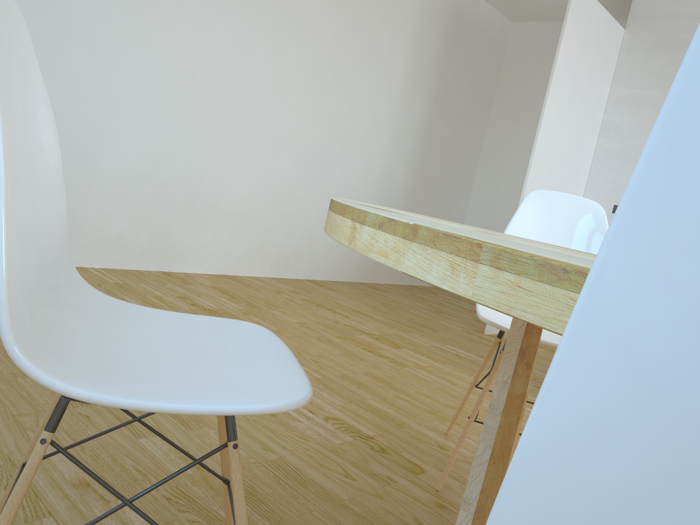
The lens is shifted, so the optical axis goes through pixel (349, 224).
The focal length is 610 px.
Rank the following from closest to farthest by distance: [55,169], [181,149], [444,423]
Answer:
[55,169] < [444,423] < [181,149]

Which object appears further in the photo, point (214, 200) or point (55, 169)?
point (214, 200)

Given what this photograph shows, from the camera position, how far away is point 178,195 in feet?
12.1

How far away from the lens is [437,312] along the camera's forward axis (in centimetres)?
448

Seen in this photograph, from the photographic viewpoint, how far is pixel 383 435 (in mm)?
1950

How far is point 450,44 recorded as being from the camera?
532 centimetres

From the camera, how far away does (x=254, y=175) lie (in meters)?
4.07

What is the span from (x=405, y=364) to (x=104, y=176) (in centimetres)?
192

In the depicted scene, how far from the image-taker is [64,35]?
9.94 feet

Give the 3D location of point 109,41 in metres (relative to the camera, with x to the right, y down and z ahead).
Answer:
(-1.27, -0.97, 3.19)

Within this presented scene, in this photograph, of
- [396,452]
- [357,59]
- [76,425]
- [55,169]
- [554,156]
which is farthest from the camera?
[357,59]

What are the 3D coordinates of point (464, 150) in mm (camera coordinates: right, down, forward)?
(1102, -708, 5823)

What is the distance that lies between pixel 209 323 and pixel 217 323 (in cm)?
1

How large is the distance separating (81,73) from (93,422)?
213 centimetres

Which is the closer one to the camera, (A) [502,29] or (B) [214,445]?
(B) [214,445]

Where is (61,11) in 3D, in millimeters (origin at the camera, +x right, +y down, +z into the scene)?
(-1428, -1056, 2999)

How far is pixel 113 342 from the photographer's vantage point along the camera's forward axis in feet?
2.96

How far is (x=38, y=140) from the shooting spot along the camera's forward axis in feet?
2.92

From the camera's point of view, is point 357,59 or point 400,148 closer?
point 357,59

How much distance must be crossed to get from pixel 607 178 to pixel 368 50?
6.76 feet

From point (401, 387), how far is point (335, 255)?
237 cm

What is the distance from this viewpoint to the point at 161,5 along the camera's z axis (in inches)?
132

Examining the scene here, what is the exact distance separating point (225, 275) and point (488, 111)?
3.27 m
